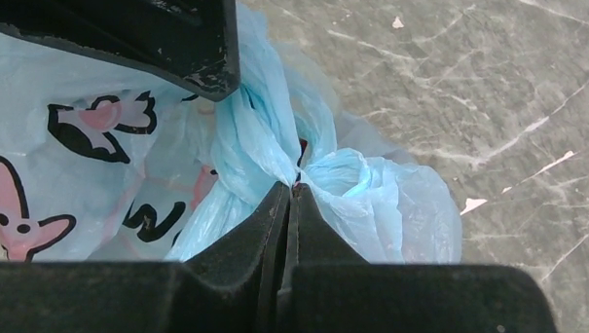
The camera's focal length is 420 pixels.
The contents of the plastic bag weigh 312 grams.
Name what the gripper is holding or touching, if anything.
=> A light blue plastic bag
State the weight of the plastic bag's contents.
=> 312 grams
What distance separates the bag located at <257, 122> from the camera? Use cm.
=> 14.9 centimetres.
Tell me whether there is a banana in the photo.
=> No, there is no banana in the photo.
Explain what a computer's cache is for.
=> A cache keeps frequently used data close at hand so the computer can get to it faster.
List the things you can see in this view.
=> There are black gripper parts, a light blue plastic bag with pink and black printed designs, and a grey marbled surface with pale veins.
